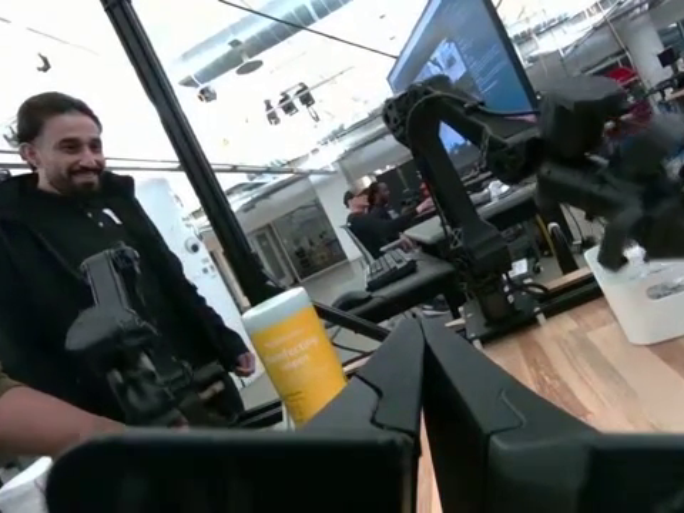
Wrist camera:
1. Can you tell how far point (429, 302) is from the camera? Use a full sentence.
The camera is separated from point (429, 302) by 117.8 cm.
2. Determine the distance from point (565, 52) to point (164, 160). Use a full sentence.
Point (164, 160) lies at a distance from point (565, 52) of about 450.5 cm.
3. From the camera's viewpoint, is point (406, 386) closer in than point (138, 57)? Write 1 for yes and 0 for no.
1
